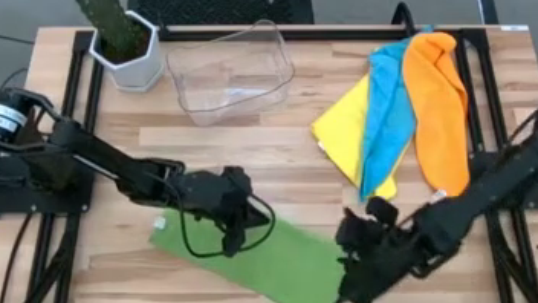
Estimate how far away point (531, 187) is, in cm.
89.5
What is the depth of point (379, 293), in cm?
69.1
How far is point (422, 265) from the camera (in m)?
0.70
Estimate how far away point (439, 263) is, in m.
0.69
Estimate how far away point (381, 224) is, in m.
0.86
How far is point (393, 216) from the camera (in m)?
0.87
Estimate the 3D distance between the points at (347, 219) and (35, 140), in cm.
52.0
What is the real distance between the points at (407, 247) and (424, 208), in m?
0.06
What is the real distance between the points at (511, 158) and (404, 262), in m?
0.21
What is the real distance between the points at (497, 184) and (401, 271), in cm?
18.4
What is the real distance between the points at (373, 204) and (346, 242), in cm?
11.0
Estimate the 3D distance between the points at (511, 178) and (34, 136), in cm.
70.7
